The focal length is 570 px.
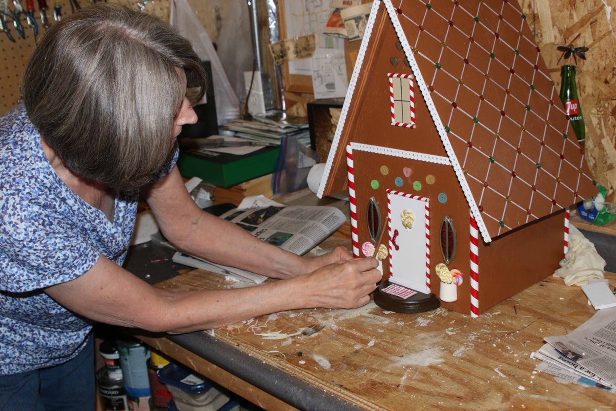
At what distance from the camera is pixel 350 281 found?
1125mm

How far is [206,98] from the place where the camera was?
86.8 inches

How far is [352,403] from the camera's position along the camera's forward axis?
86 centimetres

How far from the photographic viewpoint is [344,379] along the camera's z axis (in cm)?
92

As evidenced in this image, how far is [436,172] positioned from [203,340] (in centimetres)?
55

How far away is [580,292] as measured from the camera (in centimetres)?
115

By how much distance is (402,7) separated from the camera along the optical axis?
1015 millimetres

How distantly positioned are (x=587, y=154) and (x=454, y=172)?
0.60 meters

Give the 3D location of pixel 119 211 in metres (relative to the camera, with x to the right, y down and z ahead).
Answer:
(-0.39, 0.01, 1.16)

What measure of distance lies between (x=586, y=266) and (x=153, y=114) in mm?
917

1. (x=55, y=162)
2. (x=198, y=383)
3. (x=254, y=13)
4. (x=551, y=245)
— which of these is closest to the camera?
(x=55, y=162)

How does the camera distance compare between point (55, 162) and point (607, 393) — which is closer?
point (607, 393)

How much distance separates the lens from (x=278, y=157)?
6.54 ft

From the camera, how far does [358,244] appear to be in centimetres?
129

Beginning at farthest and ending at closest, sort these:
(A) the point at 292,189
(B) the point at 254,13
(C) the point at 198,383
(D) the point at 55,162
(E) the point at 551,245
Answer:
1. (B) the point at 254,13
2. (A) the point at 292,189
3. (C) the point at 198,383
4. (E) the point at 551,245
5. (D) the point at 55,162

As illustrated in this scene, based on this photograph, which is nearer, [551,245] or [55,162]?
[55,162]

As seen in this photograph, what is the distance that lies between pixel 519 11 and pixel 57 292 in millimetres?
1082

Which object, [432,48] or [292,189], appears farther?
[292,189]

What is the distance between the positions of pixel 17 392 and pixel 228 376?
1.44 ft

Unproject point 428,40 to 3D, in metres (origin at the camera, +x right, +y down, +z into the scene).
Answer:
(0.22, -0.30, 1.02)

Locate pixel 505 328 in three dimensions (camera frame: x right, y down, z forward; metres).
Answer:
(0.36, 0.22, 1.03)

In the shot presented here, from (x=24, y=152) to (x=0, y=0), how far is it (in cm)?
141

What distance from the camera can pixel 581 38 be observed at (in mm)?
1371
